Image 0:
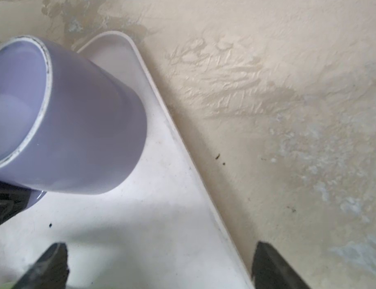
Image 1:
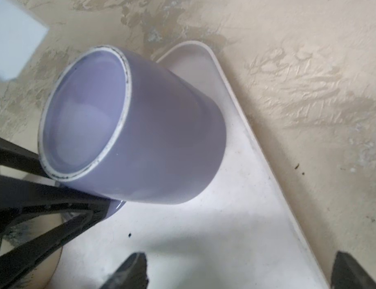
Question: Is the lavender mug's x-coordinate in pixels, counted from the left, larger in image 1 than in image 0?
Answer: yes

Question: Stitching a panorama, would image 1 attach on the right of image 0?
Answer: no

